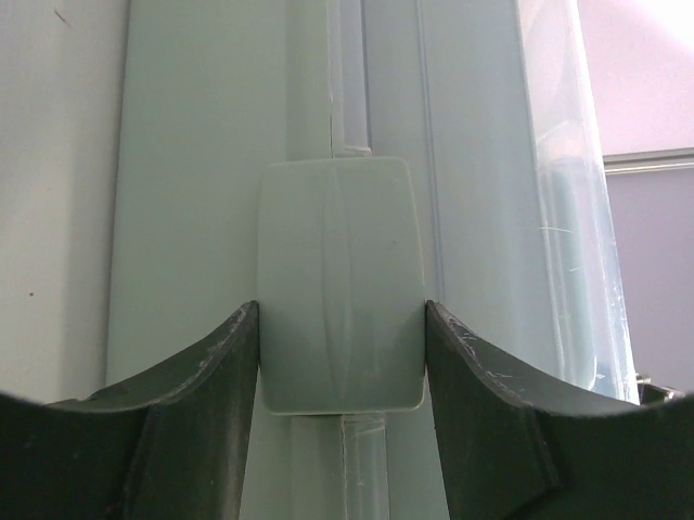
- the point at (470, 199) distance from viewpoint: 16.0 cm
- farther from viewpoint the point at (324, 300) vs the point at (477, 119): the point at (477, 119)
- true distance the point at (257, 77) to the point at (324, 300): 10.2 cm
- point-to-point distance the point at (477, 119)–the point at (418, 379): 10.6 cm
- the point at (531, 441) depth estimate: 5.7 cm
